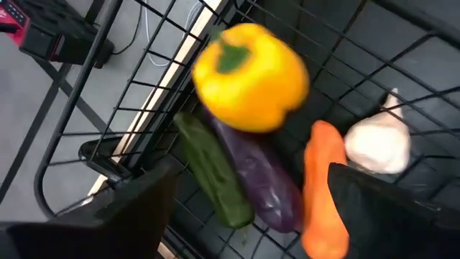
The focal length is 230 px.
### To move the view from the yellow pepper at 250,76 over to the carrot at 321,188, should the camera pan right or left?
right

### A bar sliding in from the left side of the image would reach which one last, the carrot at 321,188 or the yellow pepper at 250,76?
the carrot

